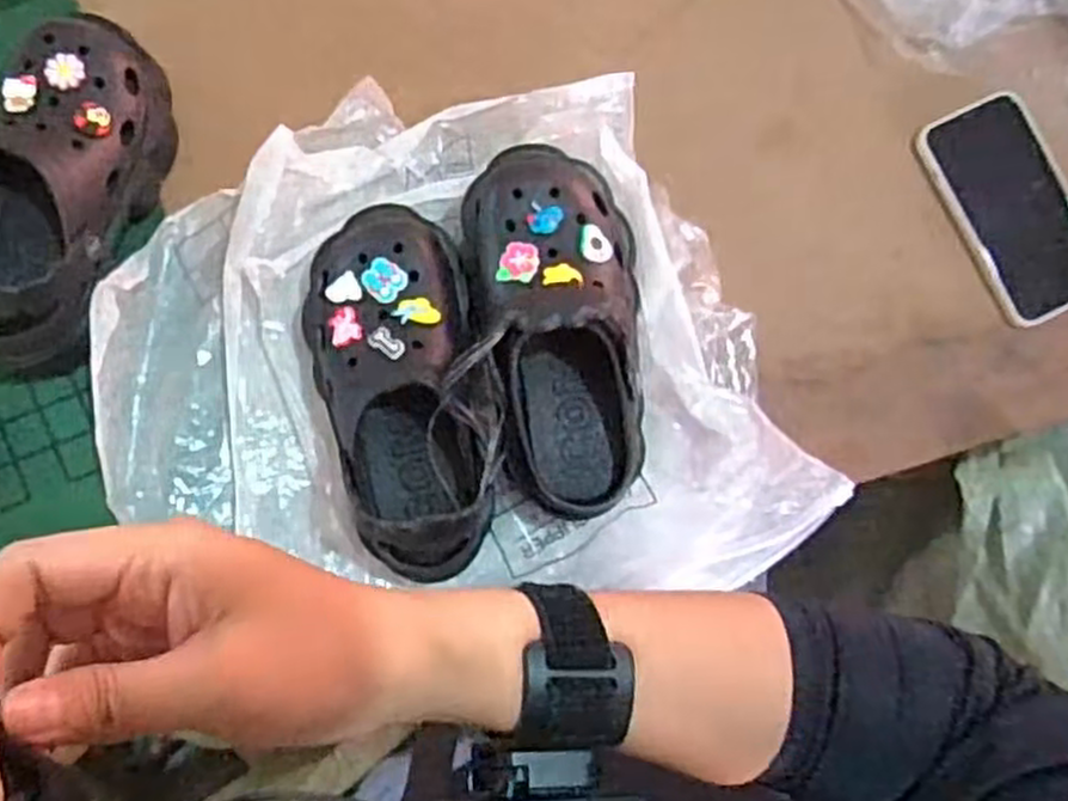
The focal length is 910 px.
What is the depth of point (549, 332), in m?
0.545
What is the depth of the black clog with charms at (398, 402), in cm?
59.6
